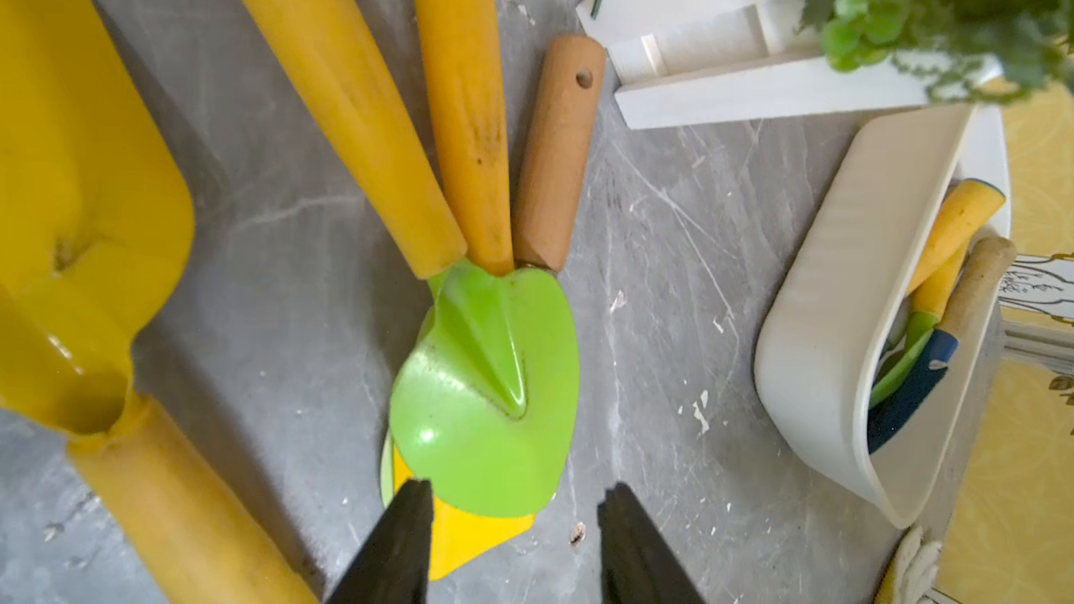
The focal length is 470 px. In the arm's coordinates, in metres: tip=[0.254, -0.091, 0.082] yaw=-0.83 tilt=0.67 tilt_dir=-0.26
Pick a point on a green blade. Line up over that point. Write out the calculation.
Green blade: at (487, 395)
Spot straight below the gripper: (411, 411)
Gap right in the image ≈ 0.023 m
Gap up in the image ≈ 0.000 m
Image right, in the arm's axes = (cos(yaw), sin(yaw)) = (cos(-0.83), sin(-0.83)) = (0.675, -0.738)
Image up, in the arm's axes = (-sin(yaw), cos(yaw)) = (0.738, 0.675)
Move = gap right * image right + gap up * image up = 0.023 * (0.675, -0.738) + 0.000 * (0.738, 0.675) = (0.016, -0.017) m
New position = tip + move = (0.254, -0.091) + (0.016, -0.017) = (0.270, -0.108) m
Length of the move = sqrt(0.016^2 + (-0.017)^2) = 0.023 m
Lined up already (within 0.02 m)? 0.023 >= 0.02, so no
